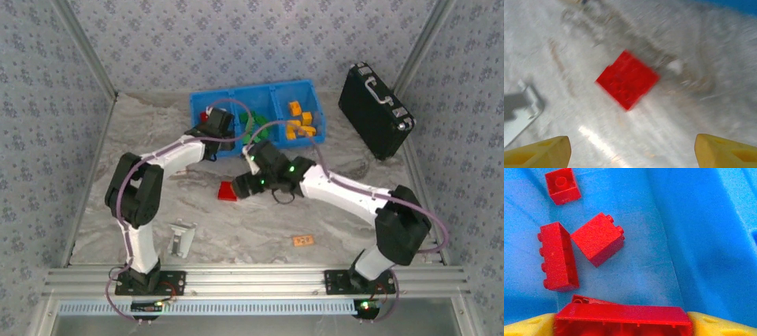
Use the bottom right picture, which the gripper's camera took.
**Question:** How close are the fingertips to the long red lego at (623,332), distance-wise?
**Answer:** 13 millimetres

